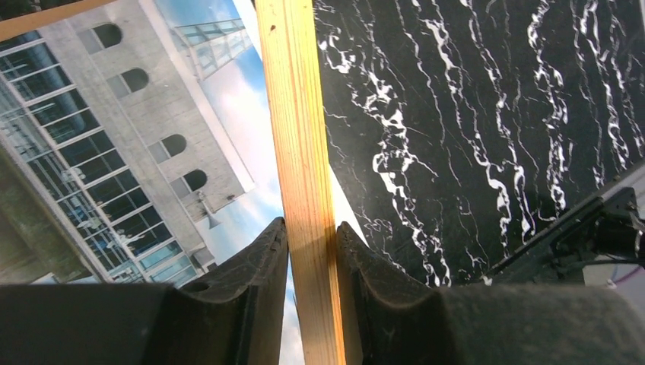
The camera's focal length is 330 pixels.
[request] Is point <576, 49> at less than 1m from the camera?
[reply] Yes.
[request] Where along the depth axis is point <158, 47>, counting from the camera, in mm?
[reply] It's 271mm away.
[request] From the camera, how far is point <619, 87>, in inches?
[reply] It's roughly 20.1in from the lens.
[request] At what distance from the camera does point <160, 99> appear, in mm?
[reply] About 276mm.
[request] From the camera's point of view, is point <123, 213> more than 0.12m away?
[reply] Yes.
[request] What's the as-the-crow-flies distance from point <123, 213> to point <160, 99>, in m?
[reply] That's roughly 0.100m.
